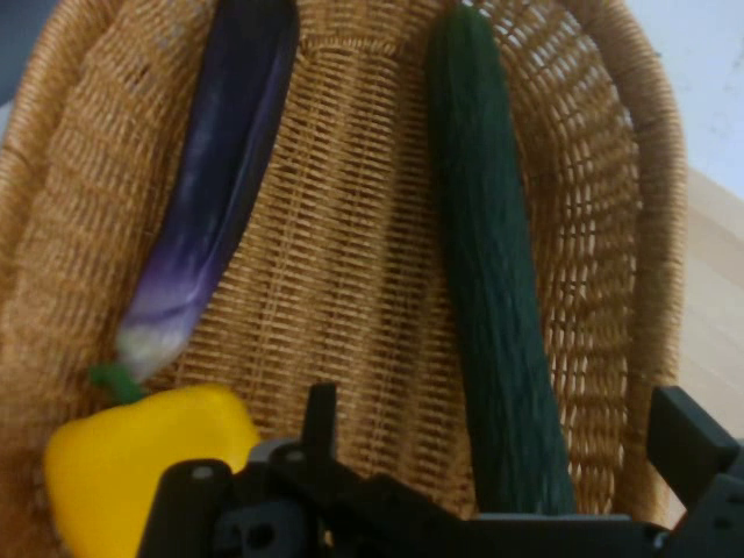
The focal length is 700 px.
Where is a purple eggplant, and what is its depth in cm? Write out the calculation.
Location: (215, 186)
Endpoints: (177, 180), (254, 203)
Span in pixels = √((254 - 177)² + (203 - 180)²) = 80 px
Real span ≈ 3.5 cm
Depth = focal length · real span / span in pixels = 700 · 3.5 / 80 = 30.6 cm
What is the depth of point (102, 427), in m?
0.24
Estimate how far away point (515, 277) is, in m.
0.29
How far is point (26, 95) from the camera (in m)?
0.26
